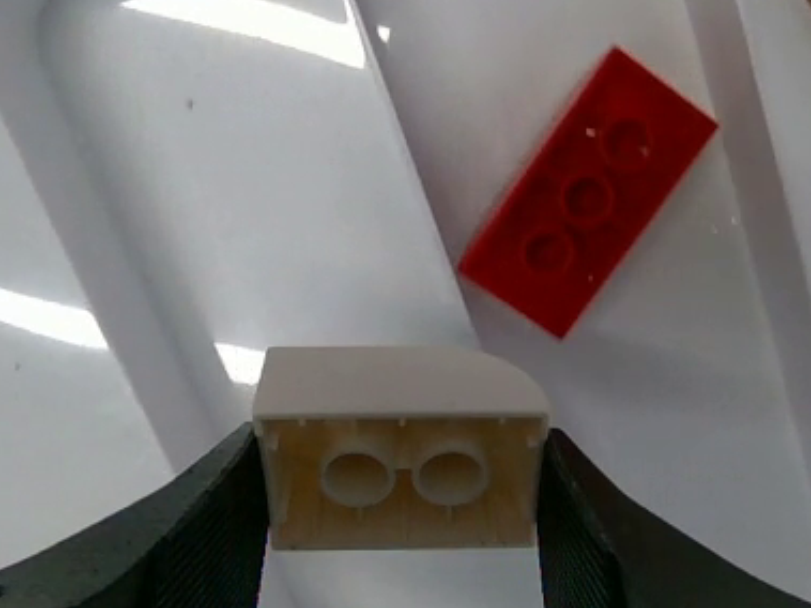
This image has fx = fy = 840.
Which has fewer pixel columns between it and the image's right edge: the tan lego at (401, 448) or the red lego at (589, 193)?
the red lego
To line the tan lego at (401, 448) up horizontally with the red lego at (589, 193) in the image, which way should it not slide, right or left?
left
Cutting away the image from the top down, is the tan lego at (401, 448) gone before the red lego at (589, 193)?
no
